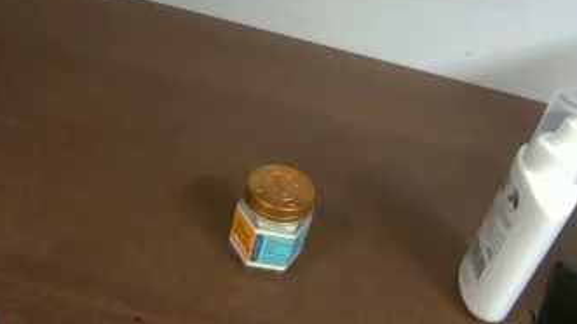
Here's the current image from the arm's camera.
Operator: If you sort the small gold-lidded jar seen at (272, 218) and the white bottle seen at (536, 199) by negative x ascending, which is at index 0, the small gold-lidded jar seen at (272, 218) or the white bottle seen at (536, 199)?
Robot: the white bottle
Operator: If I want a cropped picture showing the white bottle seen at (536, 199) without the small gold-lidded jar seen at (272, 218), should I cut from the right or left side?
Robot: left
